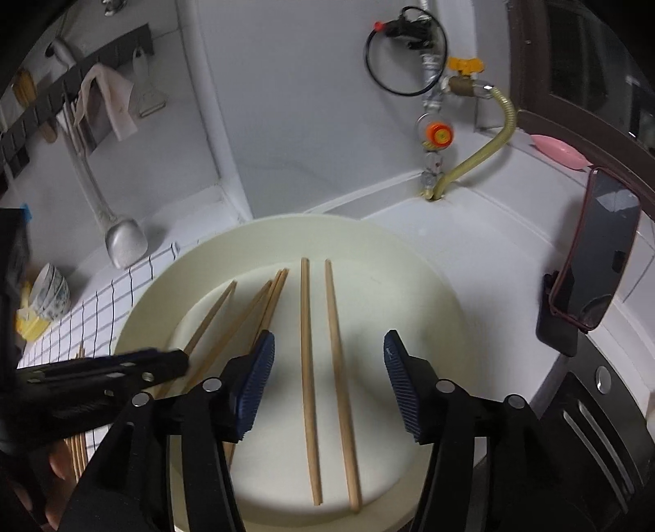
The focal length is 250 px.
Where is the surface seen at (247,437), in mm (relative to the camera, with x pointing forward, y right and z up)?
(162, -63, -124)

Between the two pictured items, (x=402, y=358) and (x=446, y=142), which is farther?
(x=446, y=142)

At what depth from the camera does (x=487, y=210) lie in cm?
31.5

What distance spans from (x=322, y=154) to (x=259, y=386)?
0.892 ft

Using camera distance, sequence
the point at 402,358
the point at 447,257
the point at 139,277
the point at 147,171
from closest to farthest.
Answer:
the point at 402,358 < the point at 447,257 < the point at 139,277 < the point at 147,171

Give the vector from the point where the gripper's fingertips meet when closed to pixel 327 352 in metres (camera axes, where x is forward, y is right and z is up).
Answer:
(0.073, -0.002, -0.024)

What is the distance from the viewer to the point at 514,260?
273mm

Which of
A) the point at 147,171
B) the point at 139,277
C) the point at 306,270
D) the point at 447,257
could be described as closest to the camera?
the point at 306,270

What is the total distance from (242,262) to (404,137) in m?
0.288

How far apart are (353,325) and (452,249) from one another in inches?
7.10

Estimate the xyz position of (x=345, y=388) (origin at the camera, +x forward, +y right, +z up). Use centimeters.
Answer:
(17.8, 1.3, -8.3)

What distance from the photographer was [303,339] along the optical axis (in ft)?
0.695

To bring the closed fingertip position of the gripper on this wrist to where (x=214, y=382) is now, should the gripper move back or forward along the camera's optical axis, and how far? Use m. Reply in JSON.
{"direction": "back", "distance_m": 0.054}

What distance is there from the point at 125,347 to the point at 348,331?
20.7 centimetres

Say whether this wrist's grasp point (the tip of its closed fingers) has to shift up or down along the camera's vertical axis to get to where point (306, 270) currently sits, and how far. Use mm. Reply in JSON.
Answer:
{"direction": "up", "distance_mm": 45}

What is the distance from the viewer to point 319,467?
5.50 inches

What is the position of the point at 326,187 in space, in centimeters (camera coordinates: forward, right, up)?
(31.3, -0.3, 11.9)

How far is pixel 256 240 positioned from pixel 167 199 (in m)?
0.328

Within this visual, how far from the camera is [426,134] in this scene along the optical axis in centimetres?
26.9

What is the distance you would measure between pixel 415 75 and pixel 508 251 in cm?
28.0

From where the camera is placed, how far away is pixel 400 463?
5.25 inches

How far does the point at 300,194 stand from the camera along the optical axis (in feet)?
0.984

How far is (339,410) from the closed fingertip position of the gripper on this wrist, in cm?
7.0

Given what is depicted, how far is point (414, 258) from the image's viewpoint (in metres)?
0.193

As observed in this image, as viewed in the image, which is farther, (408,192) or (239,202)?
(408,192)

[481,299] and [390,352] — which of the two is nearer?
[390,352]

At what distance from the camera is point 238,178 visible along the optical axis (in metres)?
0.253
